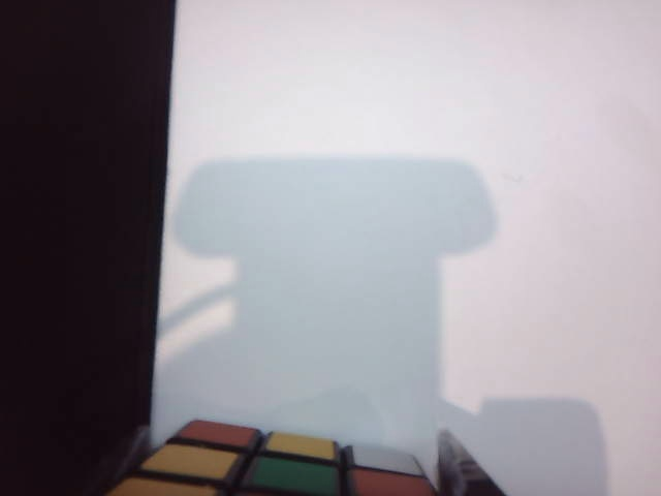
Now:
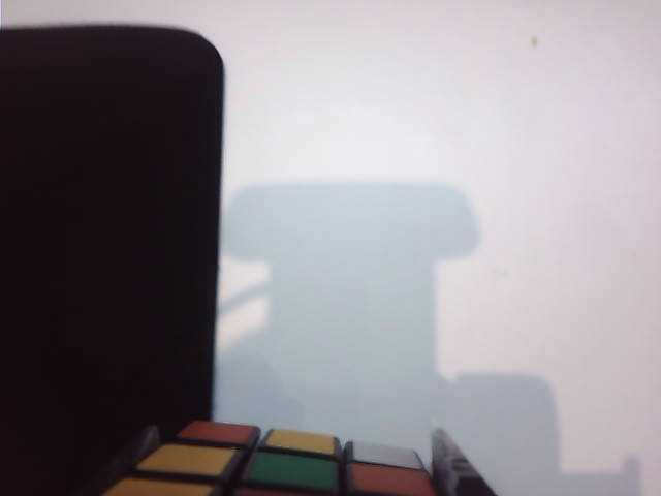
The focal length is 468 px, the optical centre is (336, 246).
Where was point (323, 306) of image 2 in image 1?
[296, 222]
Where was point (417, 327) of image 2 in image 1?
[410, 246]
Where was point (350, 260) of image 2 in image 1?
[329, 167]
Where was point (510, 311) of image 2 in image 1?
[523, 228]
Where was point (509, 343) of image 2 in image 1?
[521, 266]
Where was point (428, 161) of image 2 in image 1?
[425, 48]
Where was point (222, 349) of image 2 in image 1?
[171, 273]
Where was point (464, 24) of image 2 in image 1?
out of view
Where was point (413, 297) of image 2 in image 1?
[406, 211]
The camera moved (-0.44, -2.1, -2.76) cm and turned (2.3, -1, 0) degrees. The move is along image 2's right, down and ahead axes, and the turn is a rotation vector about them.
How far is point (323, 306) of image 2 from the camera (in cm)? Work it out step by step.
In image 1: (296, 222)
Lens distortion: small
Corrected for the turn = (296, 222) rotated by (-2.3, 1, 0) degrees = (304, 241)
Shift in y = 241 - 306 = -65 px
Pixels from centre = 241 - 246 = -5 px
Depth = (focal length * move down - pixels from centre * move ahead) / shift = (468 * (-2.1) - (-5) * (-2.76)) / (-65) = (-982.8 - 13.8) / (-65) = -996.6 / (-65) = 15.3 cm
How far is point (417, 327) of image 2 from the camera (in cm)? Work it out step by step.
In image 1: (410, 246)
Lens distortion: small
Corrected for the turn = (410, 246) rotated by (-2.3, 1, 0) degrees = (418, 265)
Shift in y = 265 - 327 = -62 px
Pixels from centre = 265 - 246 = 19 px
Depth = (focal length * move down - pixels from centre * move ahead) / shift = (468 * (-2.1) - 19 * (-2.76)) / (-62) = (-982.8 - (-52.44)) / (-62) = -930.36 / (-62) = 15.0 cm
